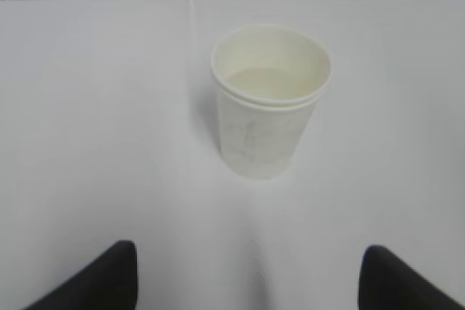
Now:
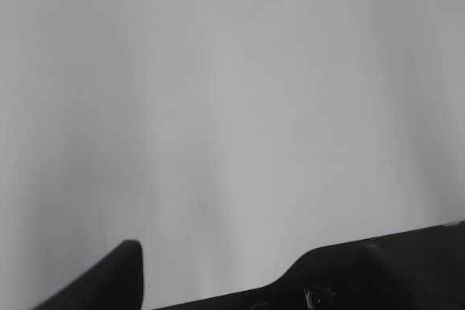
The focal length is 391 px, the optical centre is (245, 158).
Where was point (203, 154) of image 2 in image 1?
out of view
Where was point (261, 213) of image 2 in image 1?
out of view
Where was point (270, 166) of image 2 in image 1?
out of view
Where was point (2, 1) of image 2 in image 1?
out of view
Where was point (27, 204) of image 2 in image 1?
out of view
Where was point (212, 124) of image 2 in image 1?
out of view
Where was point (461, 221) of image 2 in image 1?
out of view
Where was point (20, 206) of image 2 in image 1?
out of view
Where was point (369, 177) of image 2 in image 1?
out of view
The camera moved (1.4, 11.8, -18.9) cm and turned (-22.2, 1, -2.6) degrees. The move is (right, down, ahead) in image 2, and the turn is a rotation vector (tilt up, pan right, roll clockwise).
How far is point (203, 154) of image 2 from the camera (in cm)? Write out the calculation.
In image 1: out of view, so can't triangulate
Estimated depth ≈ 38.6 cm
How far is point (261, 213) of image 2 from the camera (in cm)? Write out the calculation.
In image 1: out of view, so can't triangulate
Estimated depth ≈ 37.8 cm
